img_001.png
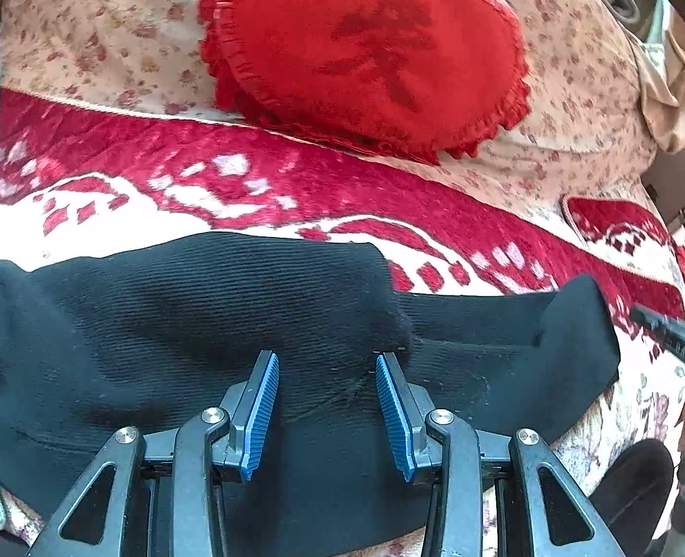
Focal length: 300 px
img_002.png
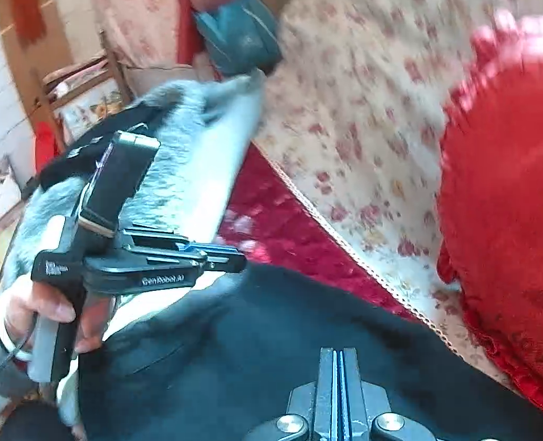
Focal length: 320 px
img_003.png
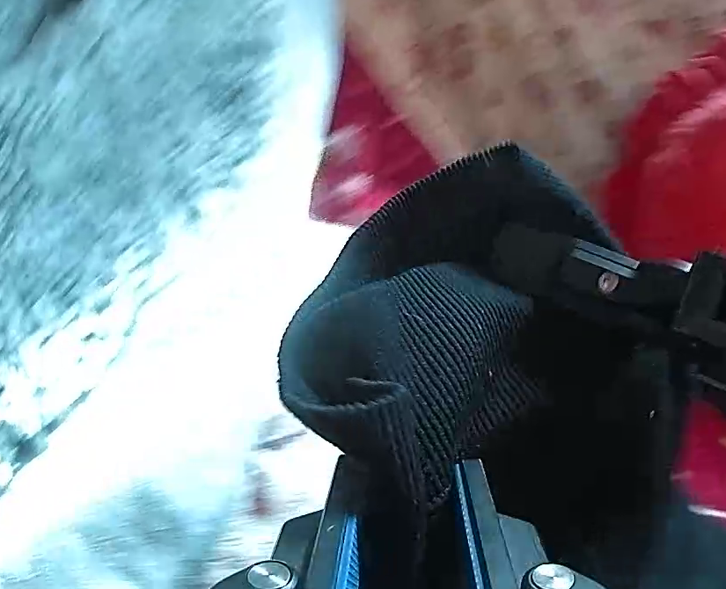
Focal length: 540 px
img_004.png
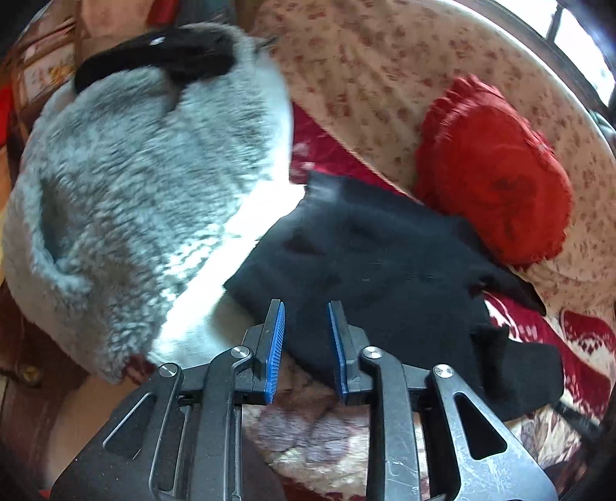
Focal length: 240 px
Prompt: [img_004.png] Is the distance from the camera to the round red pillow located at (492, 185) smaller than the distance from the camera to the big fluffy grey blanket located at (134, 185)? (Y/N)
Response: N

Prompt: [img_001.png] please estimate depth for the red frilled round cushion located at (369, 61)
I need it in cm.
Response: 24.1 cm

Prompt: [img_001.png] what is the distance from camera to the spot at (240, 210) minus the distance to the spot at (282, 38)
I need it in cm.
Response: -3.2 cm

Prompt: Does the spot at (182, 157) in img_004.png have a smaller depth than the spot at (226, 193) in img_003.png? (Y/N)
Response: Y

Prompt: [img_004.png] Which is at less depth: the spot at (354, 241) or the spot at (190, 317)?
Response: the spot at (190, 317)

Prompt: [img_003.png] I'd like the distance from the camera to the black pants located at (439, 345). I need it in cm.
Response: 11.5 cm

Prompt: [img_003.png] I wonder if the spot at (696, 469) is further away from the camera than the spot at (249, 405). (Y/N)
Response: Y

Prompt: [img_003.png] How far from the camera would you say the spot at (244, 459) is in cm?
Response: 20.1 cm

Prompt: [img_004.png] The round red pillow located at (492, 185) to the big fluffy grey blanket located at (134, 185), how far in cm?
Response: 49.2 cm

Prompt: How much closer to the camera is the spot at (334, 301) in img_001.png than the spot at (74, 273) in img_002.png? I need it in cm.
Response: 4.8 cm

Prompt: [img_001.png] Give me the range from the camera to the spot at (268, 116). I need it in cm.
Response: 29.7 cm

